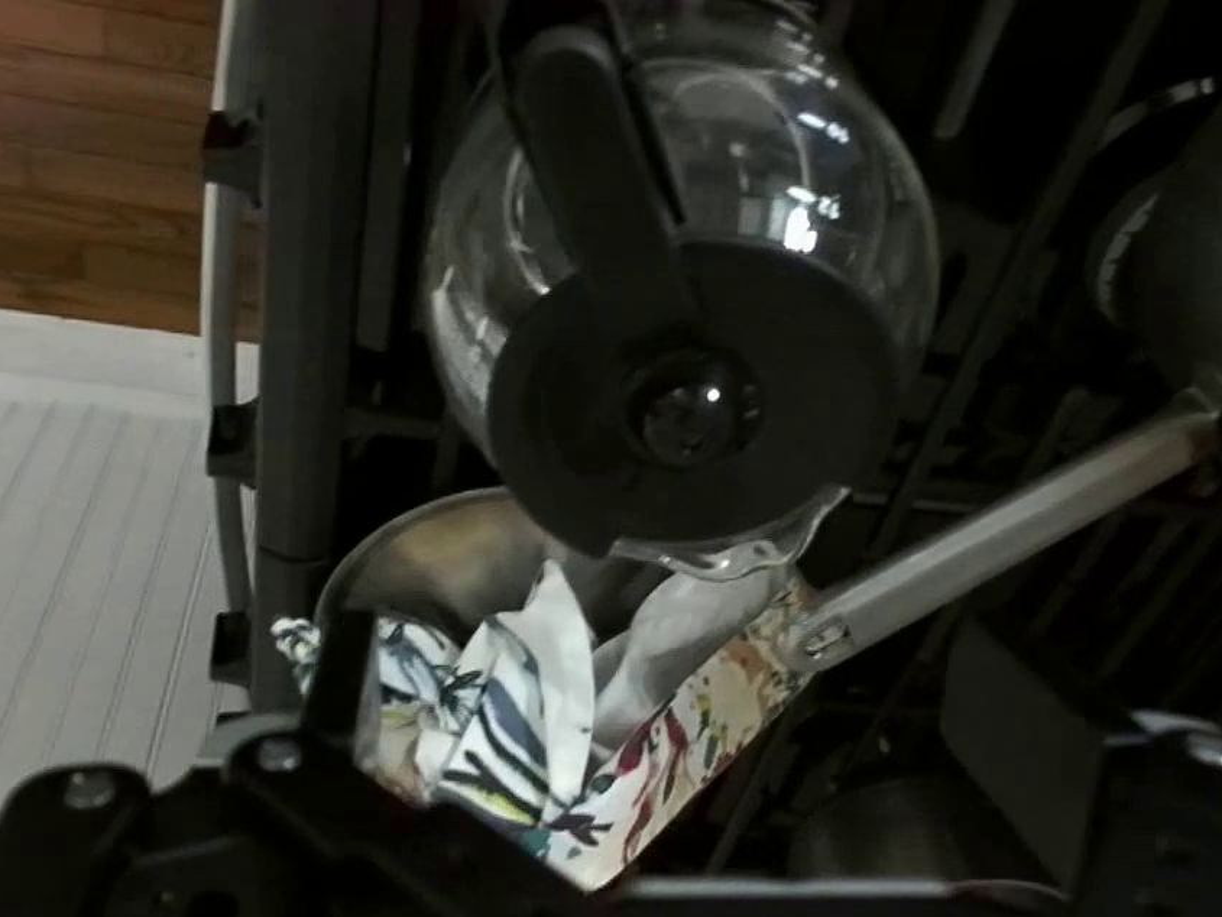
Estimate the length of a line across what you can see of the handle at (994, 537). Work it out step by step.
Actual size ≈ 16.1 cm
Edges: (782, 654), (1218, 414)
Apparent size = sqrt((1218 - 782)^2 + (654 - 414)^2) = 498 px
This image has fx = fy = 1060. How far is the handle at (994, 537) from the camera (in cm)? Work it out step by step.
Distance from the camera = focal length * actual size / apparent size = 1060 * 16.1 / 498 = 34.3 cm
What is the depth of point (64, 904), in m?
0.091
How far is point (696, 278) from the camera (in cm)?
24.2
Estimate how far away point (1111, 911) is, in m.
0.083
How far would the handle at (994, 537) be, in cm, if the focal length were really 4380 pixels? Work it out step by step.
Distance from the camera = focal length * actual size / apparent size = 4380 * 16.1 / 498 = 141.6 cm
